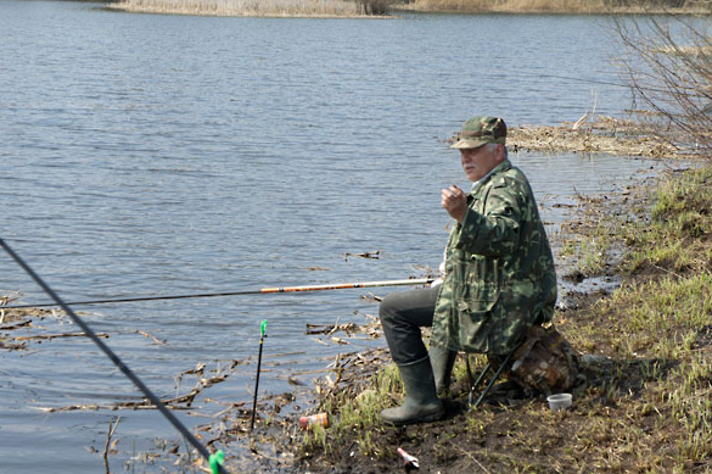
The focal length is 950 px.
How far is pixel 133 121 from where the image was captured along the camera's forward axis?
21.8 metres

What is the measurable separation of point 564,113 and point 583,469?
21077 millimetres

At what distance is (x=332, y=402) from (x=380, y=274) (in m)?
4.29

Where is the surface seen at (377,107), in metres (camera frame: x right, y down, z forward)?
(0.59, -3.50, 25.67)

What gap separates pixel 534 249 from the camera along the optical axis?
5.05 meters

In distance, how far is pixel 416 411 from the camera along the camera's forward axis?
5.33 meters

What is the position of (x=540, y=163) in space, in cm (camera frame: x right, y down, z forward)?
(347, -137, 1776)

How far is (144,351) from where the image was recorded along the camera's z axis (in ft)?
26.3

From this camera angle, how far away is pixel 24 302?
9160 millimetres

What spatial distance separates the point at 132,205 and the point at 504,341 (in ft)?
32.8

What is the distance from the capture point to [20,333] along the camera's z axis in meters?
8.16

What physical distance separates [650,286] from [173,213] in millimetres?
7786

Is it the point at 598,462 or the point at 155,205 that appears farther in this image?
the point at 155,205

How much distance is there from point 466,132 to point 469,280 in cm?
80

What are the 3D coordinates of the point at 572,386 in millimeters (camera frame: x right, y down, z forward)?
(1225, 846, 5357)

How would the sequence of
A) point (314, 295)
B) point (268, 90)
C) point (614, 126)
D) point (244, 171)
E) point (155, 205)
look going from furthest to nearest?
1. point (268, 90)
2. point (614, 126)
3. point (244, 171)
4. point (155, 205)
5. point (314, 295)

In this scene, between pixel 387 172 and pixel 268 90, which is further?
pixel 268 90

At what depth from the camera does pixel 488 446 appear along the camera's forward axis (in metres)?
5.00

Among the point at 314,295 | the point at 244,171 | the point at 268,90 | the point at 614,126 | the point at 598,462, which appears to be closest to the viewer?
the point at 598,462

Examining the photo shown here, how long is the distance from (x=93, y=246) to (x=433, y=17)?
5390cm

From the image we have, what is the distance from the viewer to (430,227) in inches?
512

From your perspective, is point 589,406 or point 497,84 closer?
point 589,406

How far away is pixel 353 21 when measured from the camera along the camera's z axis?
58.9 m
